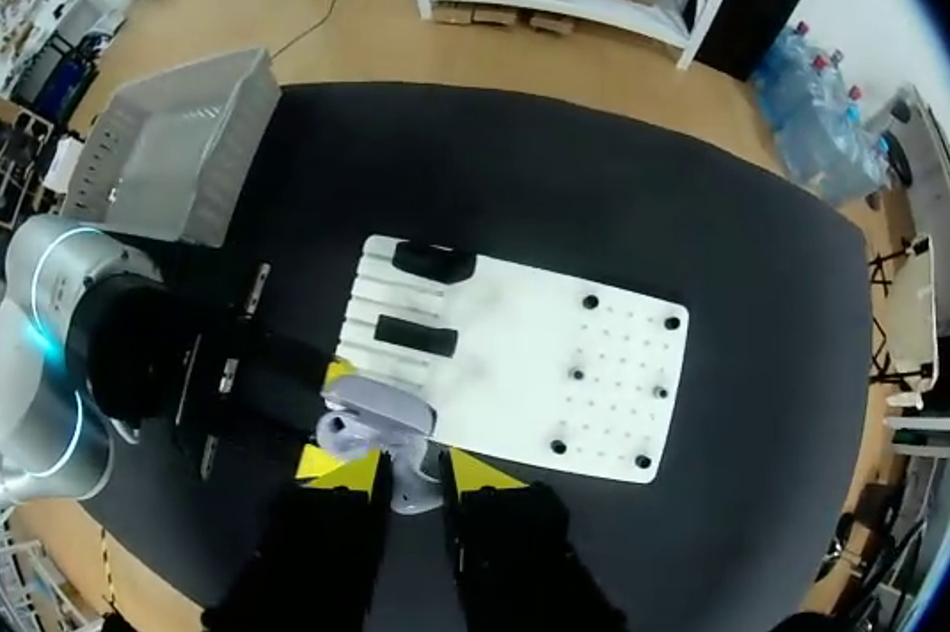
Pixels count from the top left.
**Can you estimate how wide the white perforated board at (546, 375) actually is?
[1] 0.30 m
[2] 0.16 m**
[2] 0.16 m

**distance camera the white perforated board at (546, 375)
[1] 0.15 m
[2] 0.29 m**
[2] 0.29 m

